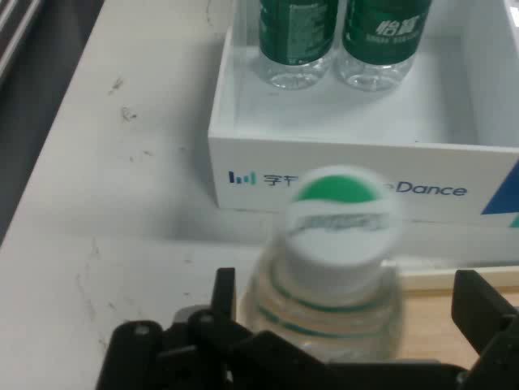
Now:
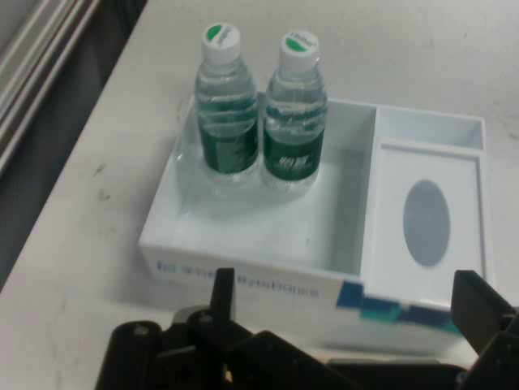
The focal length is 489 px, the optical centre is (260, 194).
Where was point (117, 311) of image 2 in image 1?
[175, 252]
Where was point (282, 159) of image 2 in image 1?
[382, 26]
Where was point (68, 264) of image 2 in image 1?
[92, 200]
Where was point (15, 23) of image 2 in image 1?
out of view
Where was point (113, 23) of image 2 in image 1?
out of view
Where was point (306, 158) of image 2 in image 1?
[414, 21]
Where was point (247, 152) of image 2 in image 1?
[327, 25]
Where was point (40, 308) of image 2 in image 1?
[60, 259]
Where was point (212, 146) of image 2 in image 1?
[282, 16]
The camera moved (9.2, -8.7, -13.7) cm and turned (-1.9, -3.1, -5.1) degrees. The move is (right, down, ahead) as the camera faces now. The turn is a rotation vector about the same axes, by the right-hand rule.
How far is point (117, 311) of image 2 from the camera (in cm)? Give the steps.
Match in image 1: (175, 252)
Lens distortion: small
Corrected for the turn = (175, 252) rotated by (1.9, 3.1, 5.1) degrees = (198, 229)
Shift in y = 229 − 311 = -82 px
Pixels from centre = 229 − 194 = 35 px
Depth = (focal length × move down − pixels from centre × move ahead) / shift = (489 × (-8.7) − 35 × (-13.7)) / (-82) = (-4254.3 − (-479.5)) / (-82) = -3774.8 / (-82) = 46.0 cm
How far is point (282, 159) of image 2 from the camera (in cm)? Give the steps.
Match in image 1: (382, 26)
Lens distortion: small
Corrected for the turn = (382, 26) rotated by (1.9, 3.1, 5.1) degrees = (428, 18)
Shift in x = 428 − 282 = 146 px
Pixels from centre = 428 − 260 = 168 px
Depth = (focal length × move right − pixels from centre × move ahead) / shift = (489 × 9.2 − 168 × (-13.7)) / 146 = (4498.8 − (-2301.6)) / 146 = 6800.4 / 146 = 46.6 cm
